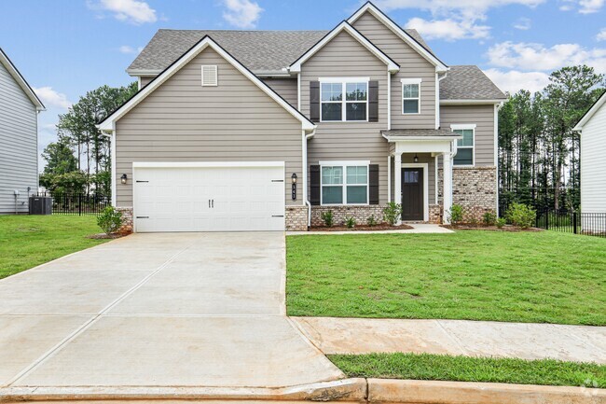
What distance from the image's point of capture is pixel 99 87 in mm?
48125

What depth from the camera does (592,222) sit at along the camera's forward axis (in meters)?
18.2

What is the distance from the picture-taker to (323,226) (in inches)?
630

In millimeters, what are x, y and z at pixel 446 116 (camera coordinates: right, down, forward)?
(6375, -3821, 17984)

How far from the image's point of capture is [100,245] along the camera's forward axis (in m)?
11.2

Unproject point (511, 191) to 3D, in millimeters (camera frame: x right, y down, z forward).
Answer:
(18386, -905, 35625)

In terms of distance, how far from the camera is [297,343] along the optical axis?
14.0ft

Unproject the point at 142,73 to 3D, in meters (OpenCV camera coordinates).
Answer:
(-6.85, -5.48, 17.20)

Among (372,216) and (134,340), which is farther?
(372,216)

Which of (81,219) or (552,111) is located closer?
(81,219)

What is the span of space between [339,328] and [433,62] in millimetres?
14618

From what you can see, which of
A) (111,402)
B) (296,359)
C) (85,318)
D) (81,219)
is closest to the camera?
(111,402)

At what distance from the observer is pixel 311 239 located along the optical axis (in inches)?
481

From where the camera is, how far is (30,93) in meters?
22.6

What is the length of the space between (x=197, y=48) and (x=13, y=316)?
11.0 meters

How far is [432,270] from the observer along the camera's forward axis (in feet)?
25.8

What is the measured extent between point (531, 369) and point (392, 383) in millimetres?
1389

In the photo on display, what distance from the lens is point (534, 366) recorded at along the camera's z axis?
376 cm

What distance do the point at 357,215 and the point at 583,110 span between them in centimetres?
3208

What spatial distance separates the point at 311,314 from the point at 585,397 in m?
2.92

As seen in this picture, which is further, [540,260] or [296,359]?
[540,260]

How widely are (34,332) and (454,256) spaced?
26.4ft

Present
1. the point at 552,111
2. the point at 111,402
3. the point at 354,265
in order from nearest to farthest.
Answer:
the point at 111,402 < the point at 354,265 < the point at 552,111
